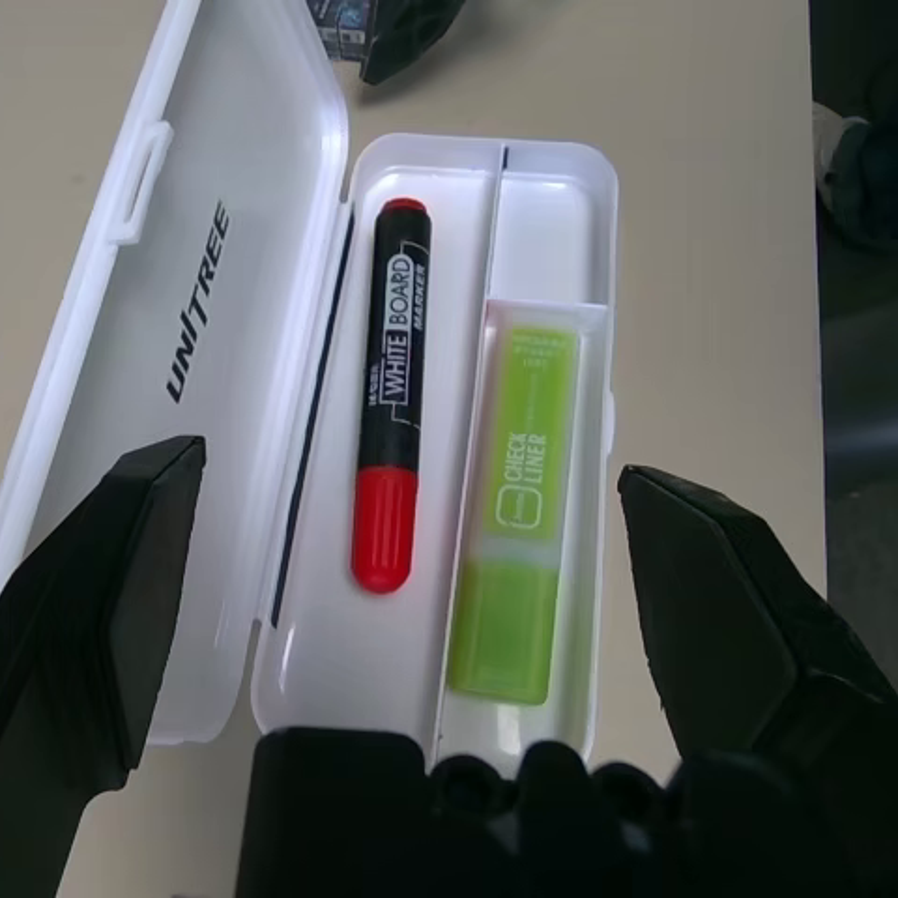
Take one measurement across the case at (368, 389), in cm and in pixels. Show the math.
True size ≈ 19.4 cm
Endpoints: (259, 723), (451, 138)
Size in the image = sqrt((451 - 259)^2 + (723 - 138)^2) = 616 px
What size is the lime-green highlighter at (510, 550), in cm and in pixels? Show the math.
True size ≈ 10.7 cm
Endpoints: (495, 698), (535, 326)
Size in the image = sqrt((535 - 495)^2 + (698 - 326)^2) = 374 px
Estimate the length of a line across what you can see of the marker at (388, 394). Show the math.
True size ≈ 1.7 cm
Endpoints: (363, 393), (421, 397)
Size in the image = sqrt((421 - 363)^2 + (397 - 393)^2) = 58 px
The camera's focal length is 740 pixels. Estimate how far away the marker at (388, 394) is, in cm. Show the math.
Distance from the camera = focal length * true size / size in the image = 740 * 1.7 / 58 = 21.7 cm
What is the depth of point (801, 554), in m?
0.200
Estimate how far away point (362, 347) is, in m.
0.232
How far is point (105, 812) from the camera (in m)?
0.193
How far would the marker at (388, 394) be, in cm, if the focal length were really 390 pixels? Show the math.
Distance from the camera = focal length * true size / size in the image = 390 * 1.7 / 58 = 11.4 cm
